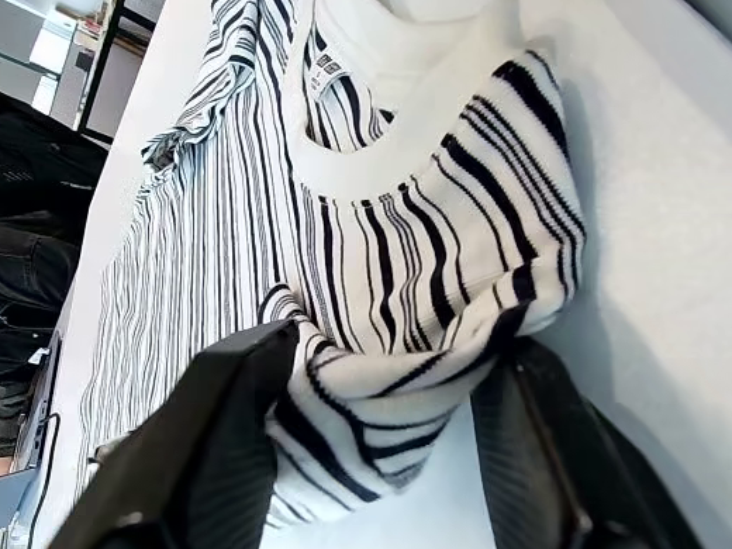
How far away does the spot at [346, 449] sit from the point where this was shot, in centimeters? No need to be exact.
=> Approximately 7 cm
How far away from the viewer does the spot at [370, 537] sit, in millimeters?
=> Approximately 107 mm
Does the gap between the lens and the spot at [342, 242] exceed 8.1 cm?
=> Yep
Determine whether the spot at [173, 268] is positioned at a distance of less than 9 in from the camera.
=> Nope
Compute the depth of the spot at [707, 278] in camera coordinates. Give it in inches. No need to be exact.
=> Approximately 3 in
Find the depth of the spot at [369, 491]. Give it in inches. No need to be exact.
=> Approximately 3 in
